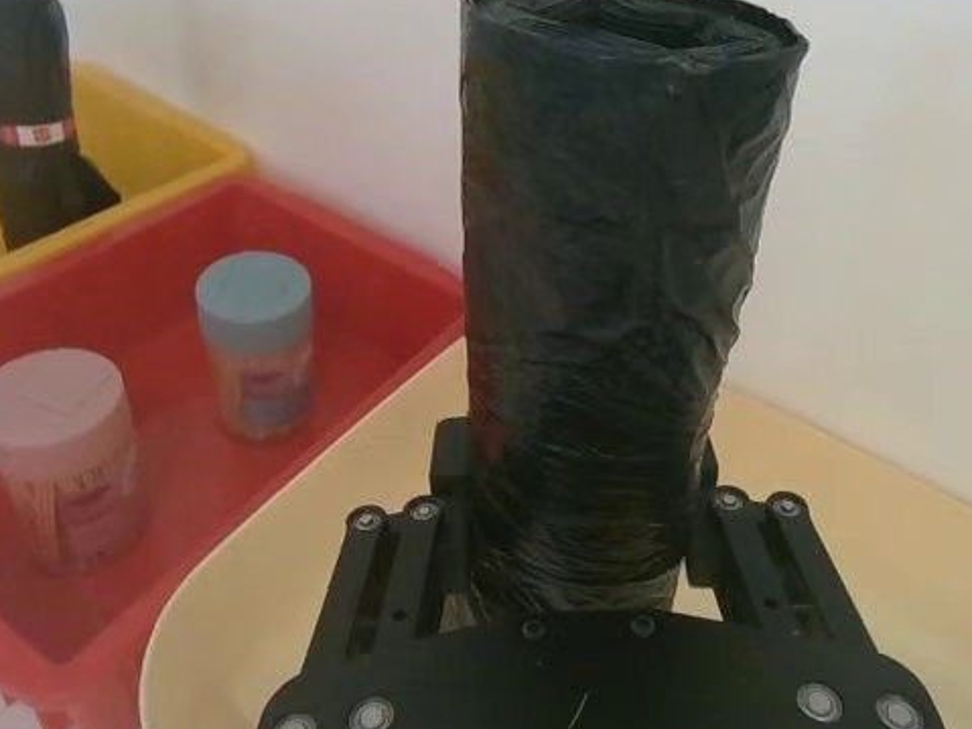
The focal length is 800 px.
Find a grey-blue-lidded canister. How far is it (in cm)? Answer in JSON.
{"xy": [254, 295], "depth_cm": 34.6}
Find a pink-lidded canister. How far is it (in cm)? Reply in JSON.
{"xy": [51, 413], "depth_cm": 28.1}
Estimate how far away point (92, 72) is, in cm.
50.2
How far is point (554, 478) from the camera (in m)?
0.13
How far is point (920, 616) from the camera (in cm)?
33.8
